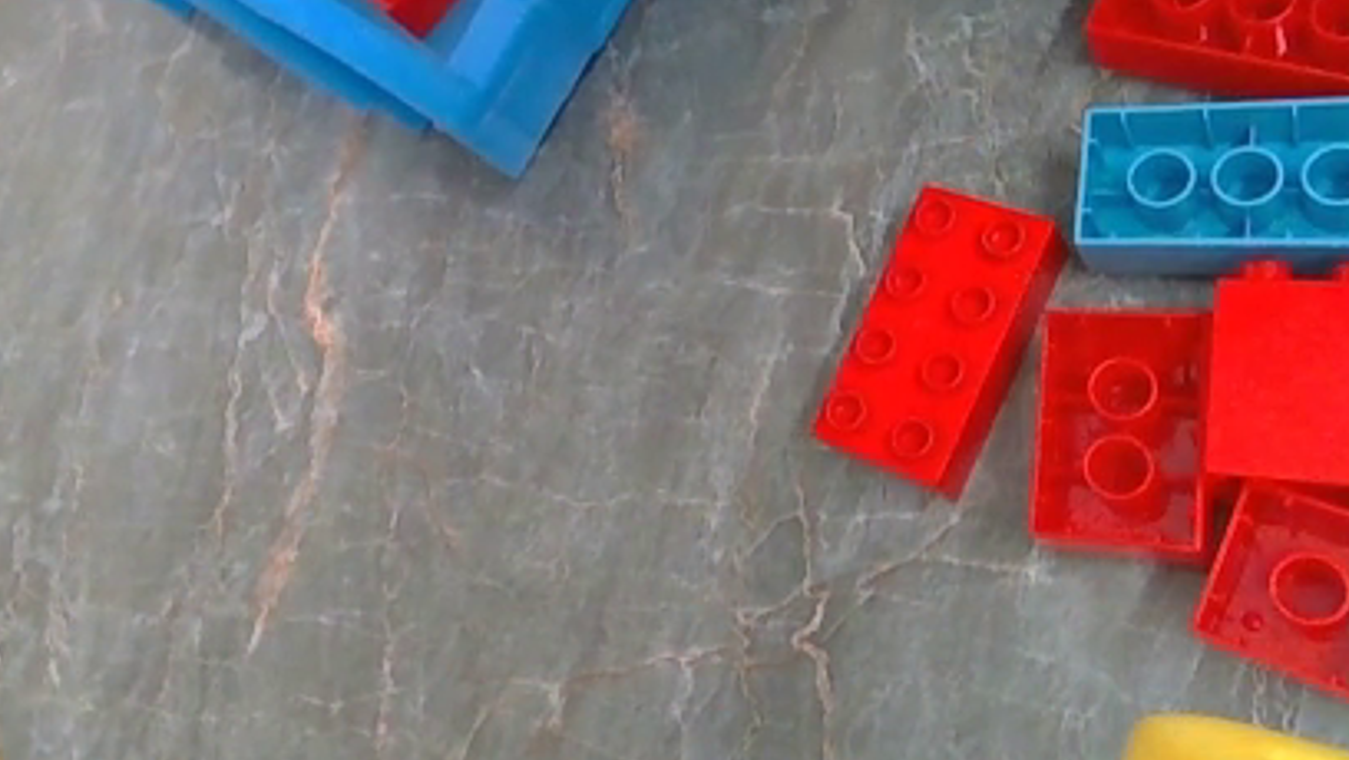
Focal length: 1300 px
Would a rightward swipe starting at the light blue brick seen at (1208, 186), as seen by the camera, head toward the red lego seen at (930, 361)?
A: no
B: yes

A

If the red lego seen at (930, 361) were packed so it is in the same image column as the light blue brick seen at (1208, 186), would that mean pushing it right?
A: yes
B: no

A

